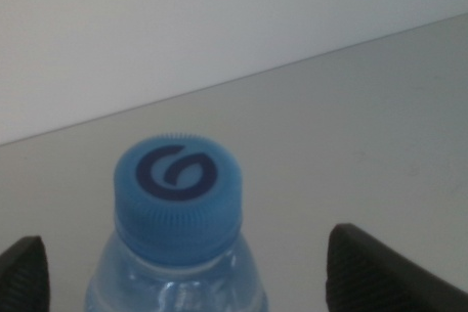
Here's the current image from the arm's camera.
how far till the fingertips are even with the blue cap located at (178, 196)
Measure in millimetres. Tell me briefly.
About 200 millimetres, forward only.
